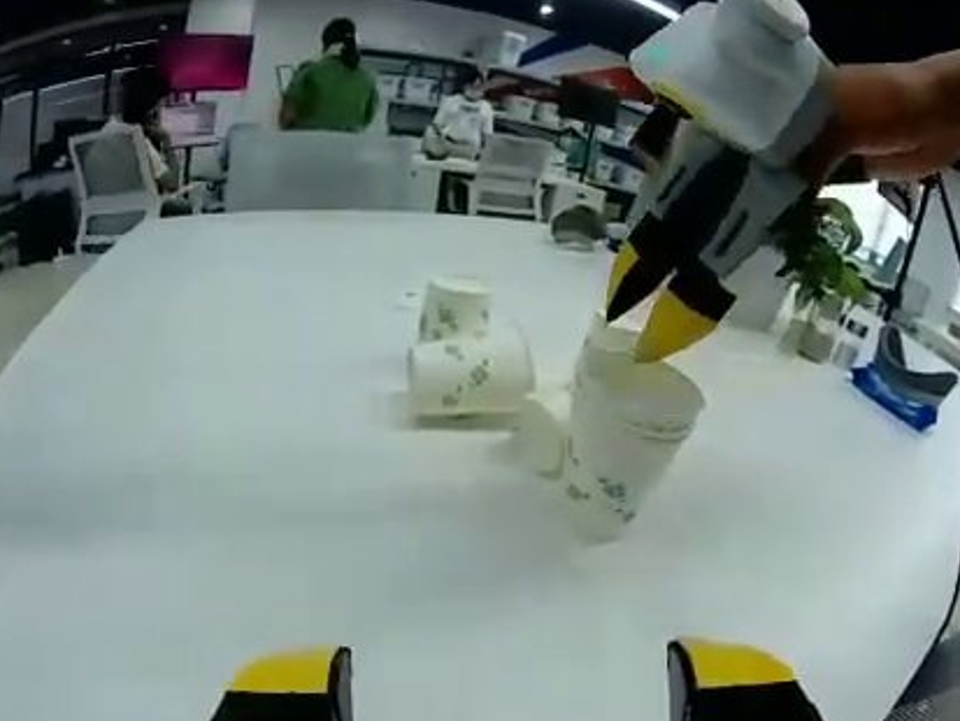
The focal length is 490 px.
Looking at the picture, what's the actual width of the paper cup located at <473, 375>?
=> 5.6 centimetres
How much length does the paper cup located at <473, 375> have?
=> 8.8 centimetres
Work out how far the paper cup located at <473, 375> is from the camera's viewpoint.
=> 34.9 centimetres
